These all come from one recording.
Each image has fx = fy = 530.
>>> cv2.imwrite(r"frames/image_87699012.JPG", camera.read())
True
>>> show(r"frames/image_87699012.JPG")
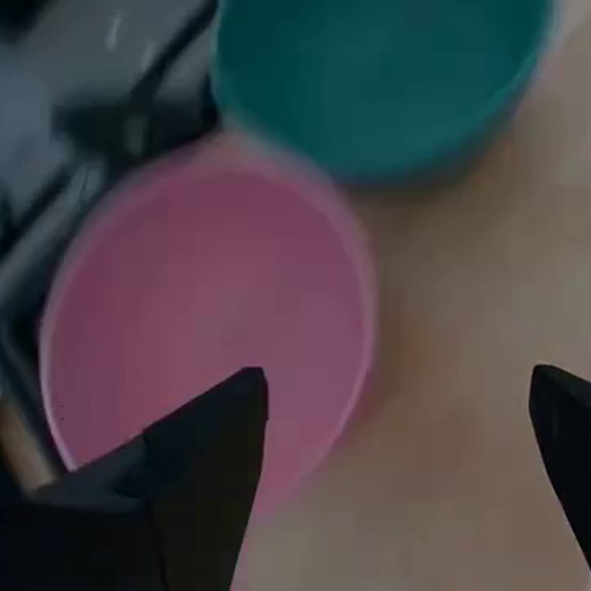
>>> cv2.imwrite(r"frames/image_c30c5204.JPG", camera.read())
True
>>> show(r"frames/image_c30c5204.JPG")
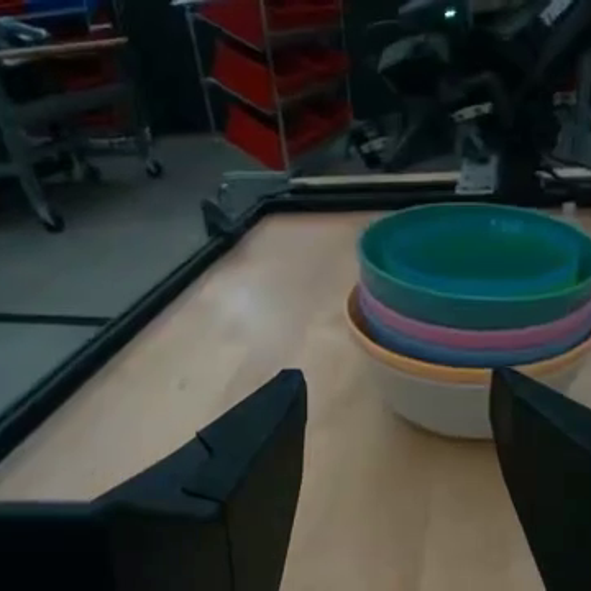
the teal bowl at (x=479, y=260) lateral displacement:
7.9 cm to the right
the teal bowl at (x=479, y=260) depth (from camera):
39.1 cm
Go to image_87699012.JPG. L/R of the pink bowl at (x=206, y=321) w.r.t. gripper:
Left
